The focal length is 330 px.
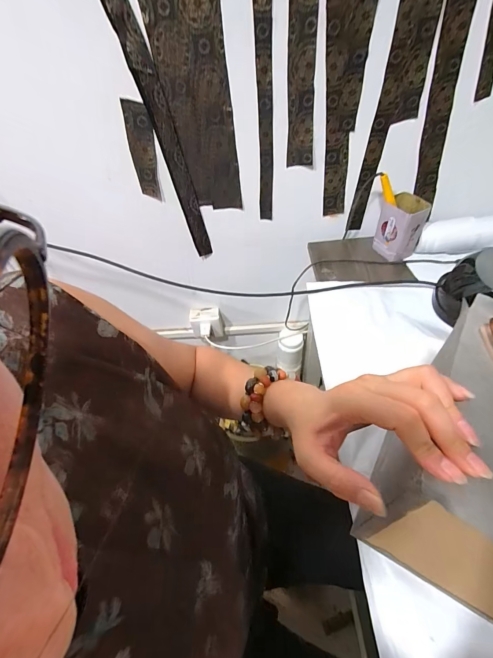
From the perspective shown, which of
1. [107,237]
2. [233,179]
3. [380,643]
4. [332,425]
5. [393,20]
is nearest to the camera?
[332,425]

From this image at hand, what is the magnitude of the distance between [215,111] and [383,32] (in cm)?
27.5

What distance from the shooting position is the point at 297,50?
49.8cm

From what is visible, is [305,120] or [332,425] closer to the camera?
[332,425]

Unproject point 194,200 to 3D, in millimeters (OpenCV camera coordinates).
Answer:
(-111, -274, 698)

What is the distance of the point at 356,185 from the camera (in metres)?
0.673

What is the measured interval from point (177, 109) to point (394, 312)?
536 millimetres

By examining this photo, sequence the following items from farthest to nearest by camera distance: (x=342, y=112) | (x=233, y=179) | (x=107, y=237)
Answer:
(x=107, y=237) → (x=233, y=179) → (x=342, y=112)

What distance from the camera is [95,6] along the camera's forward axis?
46.8 centimetres

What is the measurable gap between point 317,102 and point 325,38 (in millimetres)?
86

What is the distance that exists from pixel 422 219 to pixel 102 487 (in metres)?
0.689

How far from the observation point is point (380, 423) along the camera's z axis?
20.7 centimetres

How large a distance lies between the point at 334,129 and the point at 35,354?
674mm

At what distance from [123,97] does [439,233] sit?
0.652m

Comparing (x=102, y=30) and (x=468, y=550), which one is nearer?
(x=468, y=550)

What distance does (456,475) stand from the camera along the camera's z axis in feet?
0.622

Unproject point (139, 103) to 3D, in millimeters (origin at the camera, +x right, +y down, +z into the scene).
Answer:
(-182, -383, 556)

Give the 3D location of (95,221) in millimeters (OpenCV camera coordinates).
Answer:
(-352, -251, 763)

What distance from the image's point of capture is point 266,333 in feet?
3.404

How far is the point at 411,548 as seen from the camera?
1.212ft

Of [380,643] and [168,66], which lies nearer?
[380,643]

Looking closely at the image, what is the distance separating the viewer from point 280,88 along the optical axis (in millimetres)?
541

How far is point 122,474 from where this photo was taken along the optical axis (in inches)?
8.70
